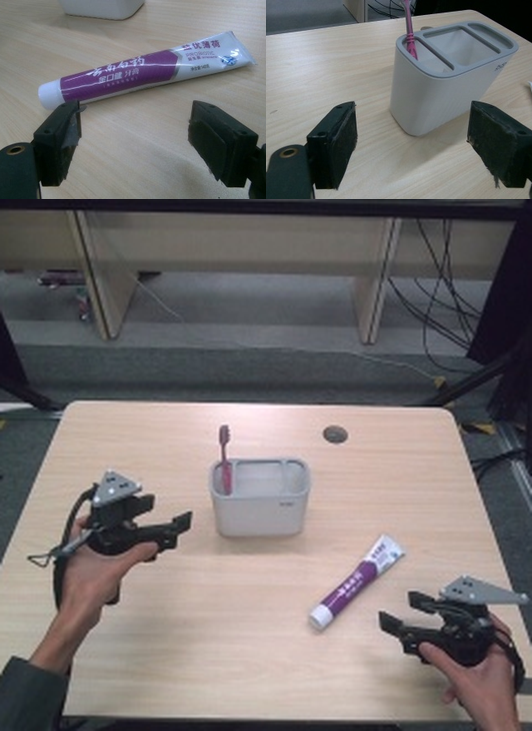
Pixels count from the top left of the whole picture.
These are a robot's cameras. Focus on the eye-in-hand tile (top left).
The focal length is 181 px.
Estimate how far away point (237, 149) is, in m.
0.07
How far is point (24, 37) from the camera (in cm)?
30.8
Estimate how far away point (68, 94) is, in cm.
16.6
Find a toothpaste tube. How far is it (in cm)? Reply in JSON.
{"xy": [145, 70], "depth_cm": 16.1}
